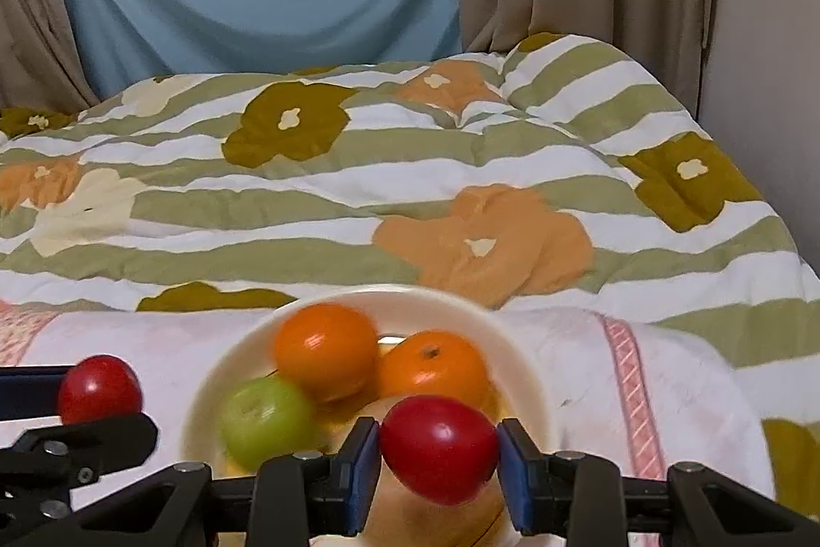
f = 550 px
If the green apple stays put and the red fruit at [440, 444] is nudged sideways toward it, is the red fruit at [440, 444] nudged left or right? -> left
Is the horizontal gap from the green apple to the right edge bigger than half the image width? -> yes
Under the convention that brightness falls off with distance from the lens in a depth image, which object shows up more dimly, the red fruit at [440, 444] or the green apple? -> the green apple
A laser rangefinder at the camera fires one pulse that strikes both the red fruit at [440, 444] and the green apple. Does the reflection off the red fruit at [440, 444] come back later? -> no
